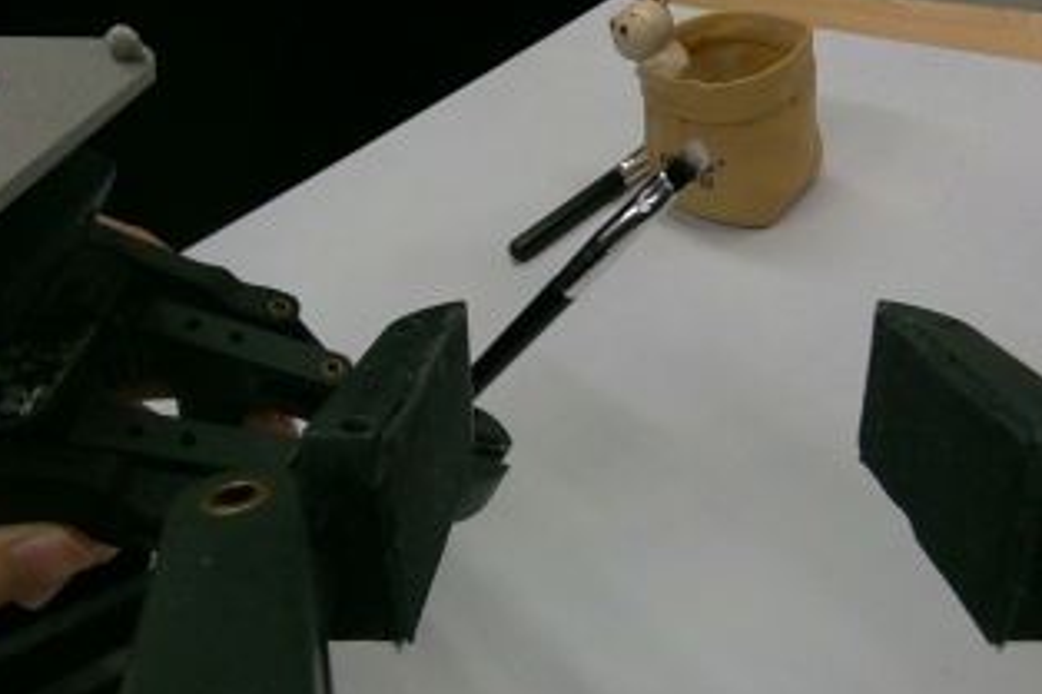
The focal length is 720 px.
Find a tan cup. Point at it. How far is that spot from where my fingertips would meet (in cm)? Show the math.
Where the fingertips would meet: pixel (663, 349), depth ≈ 11.2 cm
Tan cup: pixel (741, 117), depth ≈ 30.1 cm
Ahead = object depth - fingertip depth = 30.1 - 11.2 = 18.9 cm
Right of the fingertips ≈ 4.8 cm
Down from the fingertips ≈ -8.5 cm
Distance = √(ahead² + right² + down²) = √(18.9² + 4.8² + (-8.5)²) = 21.3 cm
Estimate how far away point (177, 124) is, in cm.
98.6
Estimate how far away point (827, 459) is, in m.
0.244
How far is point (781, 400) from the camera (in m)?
0.267
